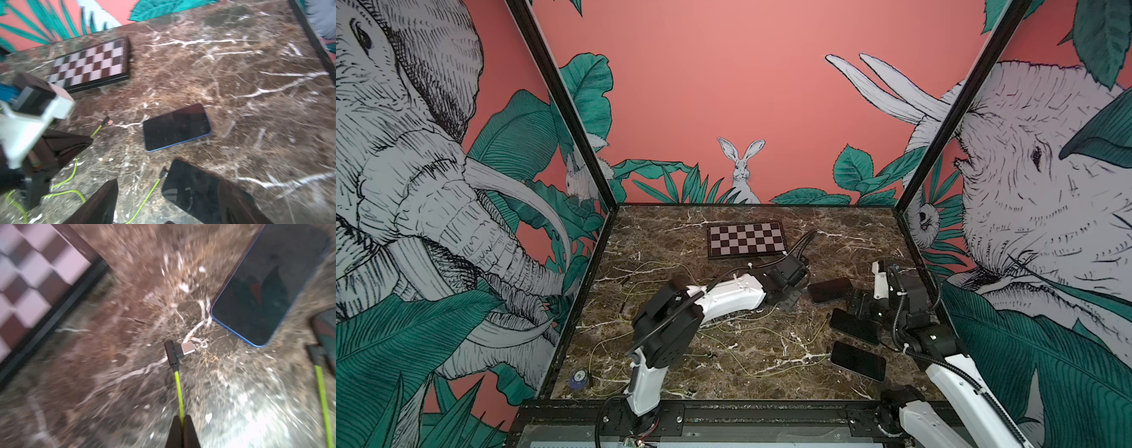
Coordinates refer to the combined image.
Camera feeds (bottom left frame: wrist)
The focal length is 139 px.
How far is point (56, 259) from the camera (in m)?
0.163
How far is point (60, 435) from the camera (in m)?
0.165
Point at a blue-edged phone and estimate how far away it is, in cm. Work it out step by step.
Position in the image: (266, 288)
Edge pixels: (243, 258), (297, 295)
Apparent size = sqrt((297 - 243)^2 + (295 - 258)^2) = 65 px
Real size: about 7.0 cm
Depth = focal length * real size / apparent size = 139 * 7.0 / 65 = 15.0 cm
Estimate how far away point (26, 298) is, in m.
0.160
